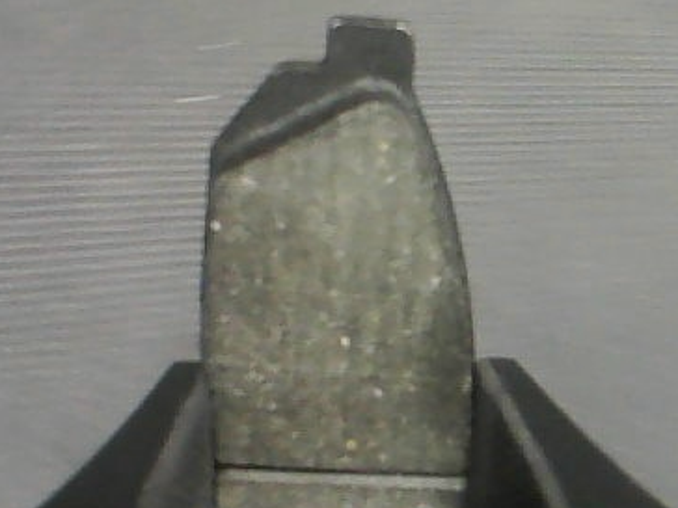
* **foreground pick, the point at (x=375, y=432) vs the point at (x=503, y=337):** the point at (x=375, y=432)
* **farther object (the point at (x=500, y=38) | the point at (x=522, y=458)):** the point at (x=500, y=38)
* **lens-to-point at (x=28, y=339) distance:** 184mm
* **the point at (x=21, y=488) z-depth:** 182mm
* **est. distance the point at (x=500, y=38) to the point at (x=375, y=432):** 158mm
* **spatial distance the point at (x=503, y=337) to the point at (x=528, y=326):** 8mm
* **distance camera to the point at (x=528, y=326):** 233mm
